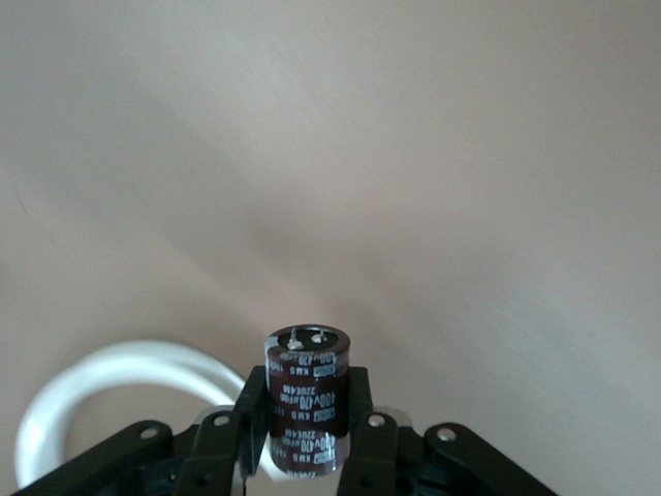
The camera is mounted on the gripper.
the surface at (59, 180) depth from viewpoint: 9.0 inches
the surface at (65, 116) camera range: 8.7 inches
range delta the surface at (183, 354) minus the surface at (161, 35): 1.4 inches
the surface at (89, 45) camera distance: 8.4 inches
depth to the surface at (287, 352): 5.4 inches
